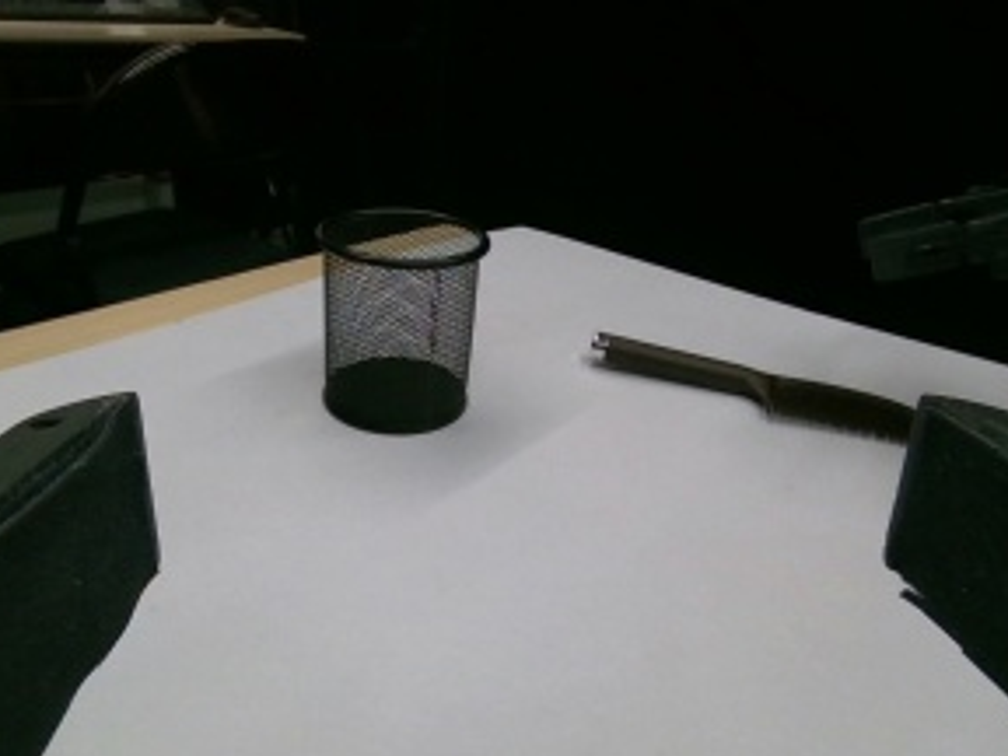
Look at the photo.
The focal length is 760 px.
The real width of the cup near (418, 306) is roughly 74 mm.
